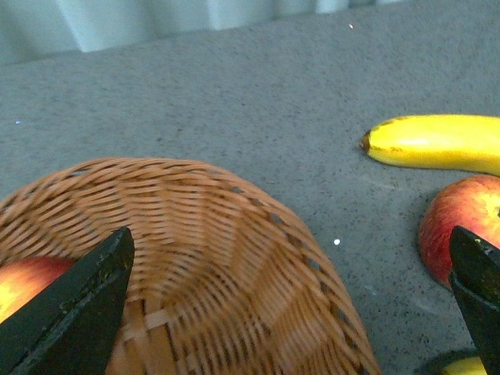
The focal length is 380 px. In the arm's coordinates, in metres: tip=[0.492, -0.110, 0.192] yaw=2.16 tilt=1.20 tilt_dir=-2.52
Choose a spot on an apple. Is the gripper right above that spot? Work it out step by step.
Apple: at (491, 205)
Spot straight below the gripper: (276, 345)
Error right in the image ≈ 0.122 m
Error up in the image ≈ 0.064 m
Image right, in the arm's axes = (cos(yaw), sin(yaw)) = (cos(2.16), sin(2.16)) = (-0.556, 0.831)
Image up, in the arm's axes = (-sin(yaw), cos(yaw)) = (-0.831, -0.556)
Move = error right × image right + error up × image up = 0.122 × (-0.556, 0.831) + 0.064 × (-0.831, -0.556) = (-0.121, 0.066) m
New position = tip + move = (0.492, -0.110) + (-0.121, 0.066) = (0.371, -0.044) m
Distance to move = √((-0.121)² + 0.066²) = 0.138 m
Lined up (within 0.02 m)? 0.138 ≥ 0.02, so no
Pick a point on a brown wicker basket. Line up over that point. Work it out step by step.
Brown wicker basket: at (235, 290)
Spot straight below the gripper: (276, 345)
Error right in the image ≈ -0.024 m
Error up in the image ≈ 0.033 m
Image right, in the arm's axes = (cos(yaw), sin(yaw)) = (cos(2.16), sin(2.16)) = (-0.556, 0.831)
Image up, in the arm's axes = (-sin(yaw), cos(yaw)) = (-0.831, -0.556)
Move = error right × image right + error up × image up = -0.024 × (-0.556, 0.831) + 0.033 × (-0.831, -0.556) = (-0.014, -0.038) m
New position = tip + move = (0.492, -0.110) + (-0.014, -0.038) = (0.478, -0.148) m
Distance to move = √((-0.014)² + (-0.038)²) = 0.040 m
Lined up already (within 0.02 m)? 0.040 ≥ 0.02, so no
